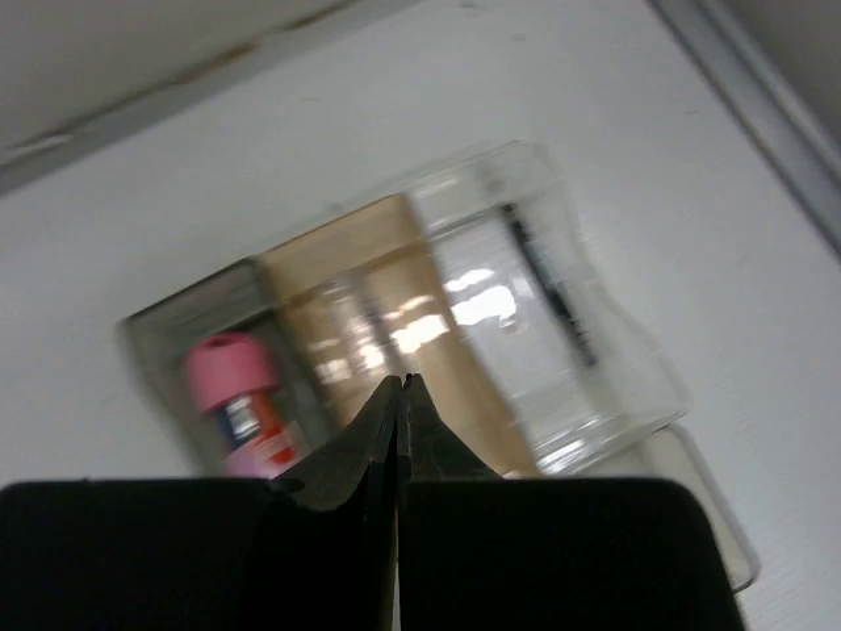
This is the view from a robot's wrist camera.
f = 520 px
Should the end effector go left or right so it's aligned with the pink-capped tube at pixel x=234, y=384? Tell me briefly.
My answer: left.
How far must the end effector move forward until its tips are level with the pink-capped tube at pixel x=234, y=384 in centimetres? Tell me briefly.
Looks like 7 cm.
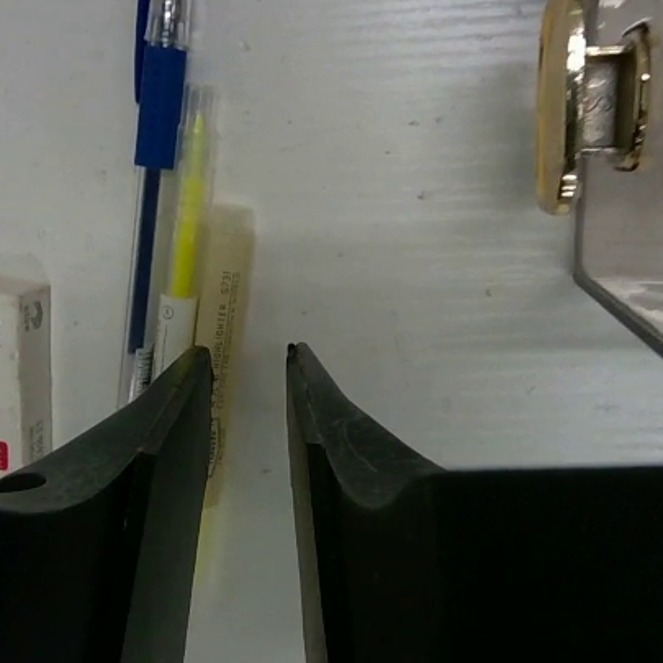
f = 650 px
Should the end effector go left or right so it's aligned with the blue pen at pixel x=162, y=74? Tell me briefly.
My answer: left.
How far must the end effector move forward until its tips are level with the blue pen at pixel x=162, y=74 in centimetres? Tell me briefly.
Looks like 6 cm.
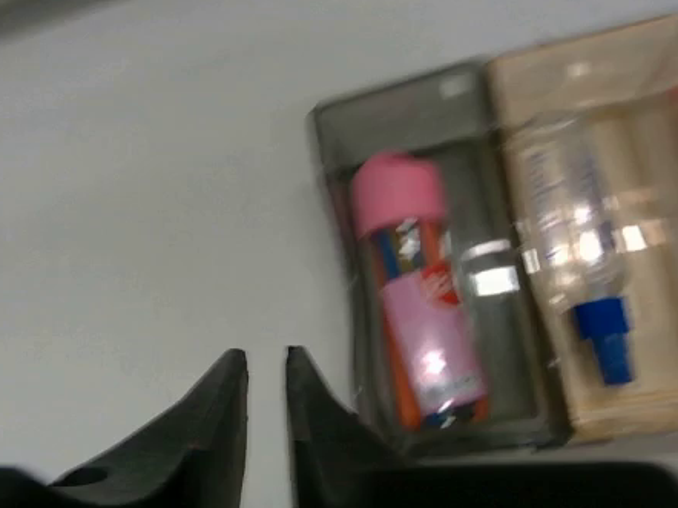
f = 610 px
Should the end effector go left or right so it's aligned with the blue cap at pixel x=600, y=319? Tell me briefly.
My answer: right.
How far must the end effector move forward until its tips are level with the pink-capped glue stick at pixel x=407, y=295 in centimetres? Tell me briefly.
Looks like 8 cm.
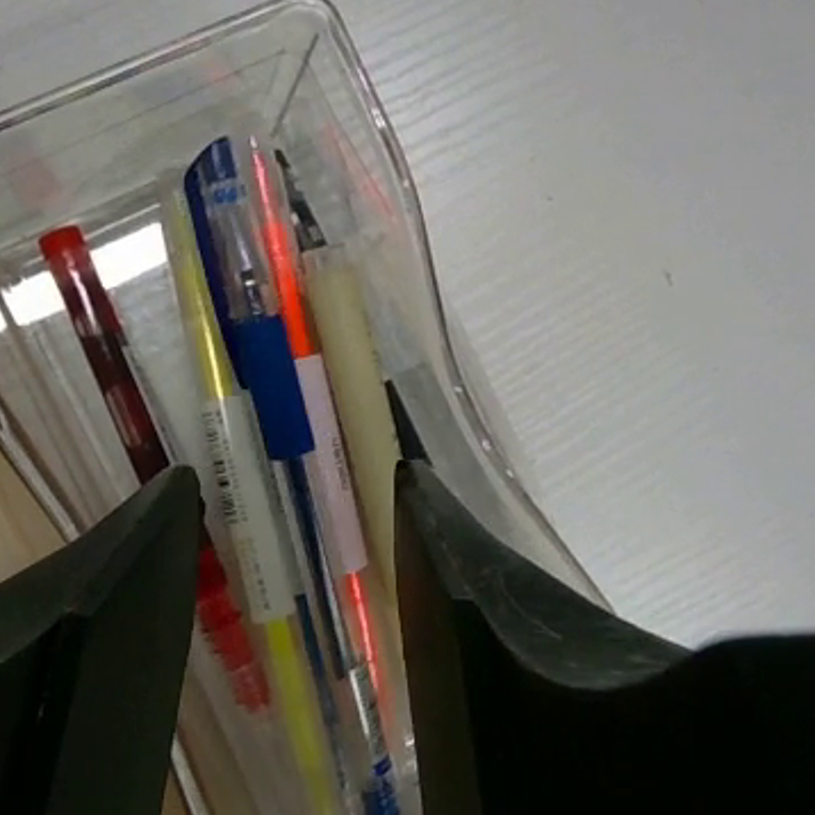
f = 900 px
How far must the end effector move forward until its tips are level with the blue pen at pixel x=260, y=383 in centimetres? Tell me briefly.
Looks like 4 cm.
